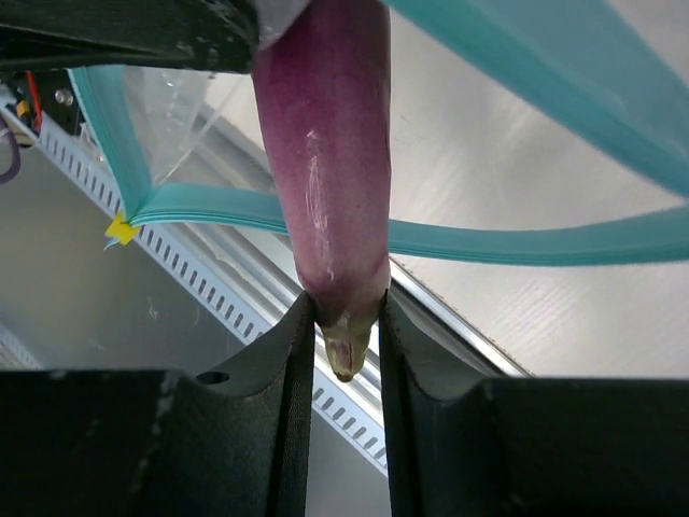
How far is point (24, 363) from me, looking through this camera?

23.5 inches.

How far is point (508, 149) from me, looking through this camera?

8.5 inches.

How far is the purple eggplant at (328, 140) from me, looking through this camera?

4.2 inches.

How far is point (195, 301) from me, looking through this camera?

14.6 inches.

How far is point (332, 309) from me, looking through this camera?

5.2 inches.

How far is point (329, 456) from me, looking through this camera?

14.2 inches.

